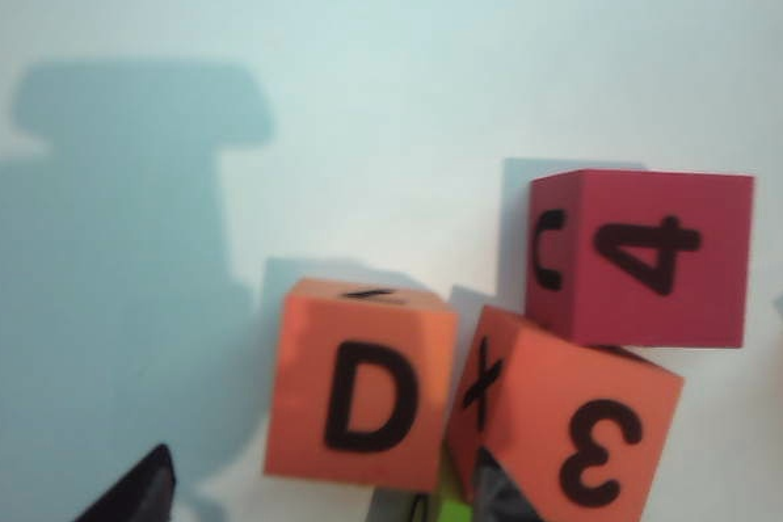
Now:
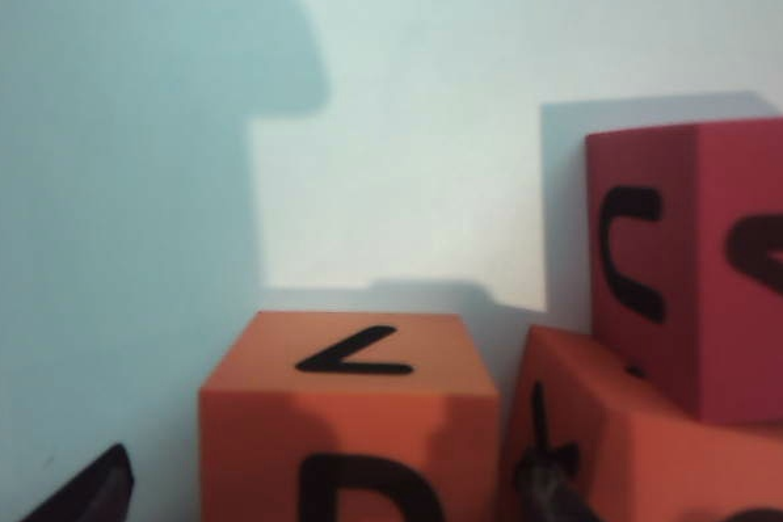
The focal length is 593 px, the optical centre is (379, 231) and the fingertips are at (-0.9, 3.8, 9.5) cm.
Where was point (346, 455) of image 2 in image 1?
[365, 343]
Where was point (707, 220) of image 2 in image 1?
[584, 225]
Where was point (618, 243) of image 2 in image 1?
[542, 248]
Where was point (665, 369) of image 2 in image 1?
[558, 317]
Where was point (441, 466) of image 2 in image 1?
[419, 355]
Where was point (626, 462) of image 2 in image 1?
[527, 361]
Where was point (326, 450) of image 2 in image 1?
[354, 339]
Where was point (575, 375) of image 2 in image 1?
[504, 320]
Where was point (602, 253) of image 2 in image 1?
[533, 256]
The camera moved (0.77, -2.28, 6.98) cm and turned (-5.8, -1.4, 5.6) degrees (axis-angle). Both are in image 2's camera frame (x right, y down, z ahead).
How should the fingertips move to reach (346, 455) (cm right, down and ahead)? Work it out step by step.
In image 1: (365, 343)
Lens distortion: small
With the camera's turn undone = (365, 343) rotated by (5.8, 1.4, -5.6) degrees = (388, 282)
Parallax in y = 282 - 455 = -173 px
Pixels from centre = 282 - 231 = 51 px
Depth = (focal length · move down - pixels from centre · move ahead) / parallax = (593 · (-2.28) - 51 · 6.98) / (-173) = (-1352.04 - 355.98) / (-173) = -1708.02 / (-173) = 9.9 cm
Right of the camera = (x - centre x) · depth / focal length = (346 - 379) · 9.9 / 593 = -0.6 cm
Down from the camera = (y - centre y) · depth / focal length = (455 - 231) · 9.9 / 593 = 3.7 cm
From the fingertips = (right, down, depth) - fingertips = (-0.6, 3.7, 9.9) - (-0.9, 3.8, 9.5) = (0.3, -0.1, 0.4) cm
Between the fingers? yes
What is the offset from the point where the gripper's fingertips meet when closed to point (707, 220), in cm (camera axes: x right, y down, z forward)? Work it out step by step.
In image 1: (584, 225)
Lens distortion: small
With the camera's turn undone = (584, 225) rotated by (5.8, 1.4, -5.6) degrees = (597, 143)
Parallax in x = 597 - 707 = -110 px
Pixels from centre = 597 - 379 = 218 px
Depth = (focal length · move right - pixels from centre · move ahead) / parallax = (593 · 0.77 - 218 · 6.98) / (-110) = (456.61 - 1521.64) / (-110) = -1065.03 / (-110) = 9.7 cm
Right of the camera = (x - centre x) · depth / focal length = (707 - 379) · 9.7 / 593 = 5.4 cm
Down from the camera = (y - centre y) · depth / focal length = (220 - 231) · 9.7 / 593 = -0.2 cm
From the fingertips = (right, down, depth) - fingertips = (5.4, -0.2, 9.7) - (-0.9, 3.8, 9.5) = (6.3, -4.0, 0.2) cm
Between the fingers? no
